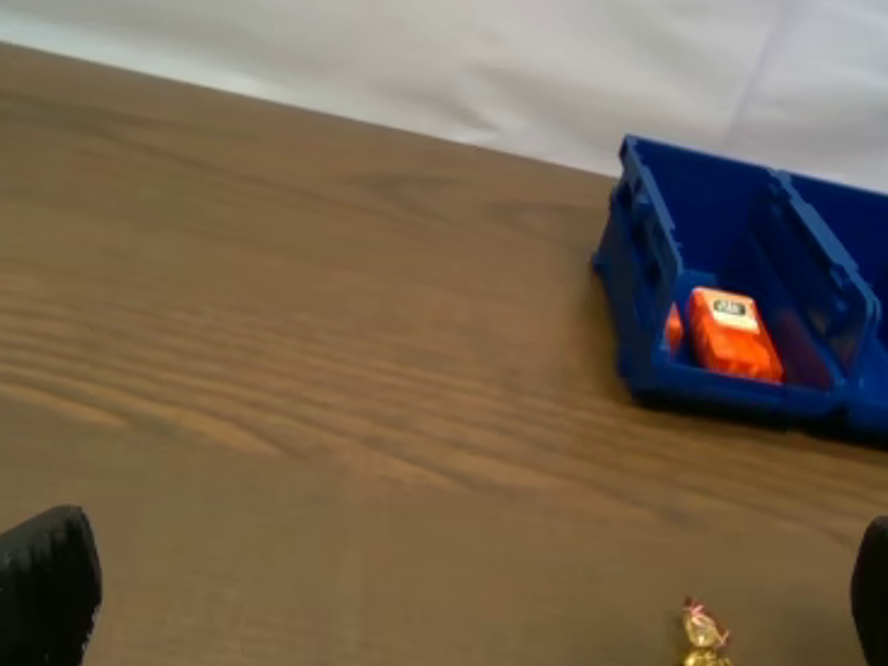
Q: The orange box at (731, 345): nearer than 20cm to the end effector's fingertips? (yes/no)
A: no
Q: What distance along the pointing axis separates the jaws from the gold candy at (705, 659) (cm)? Round it.
A: roughly 12cm
Q: Is moving up or moving down in the wrist cam view what aims the gripper at the gold candy at (705, 659)?
A: down
Q: Relative to the gripper, how far over to the left or right is the gold candy at (705, 659) (cm)? Round it.
A: 8cm right
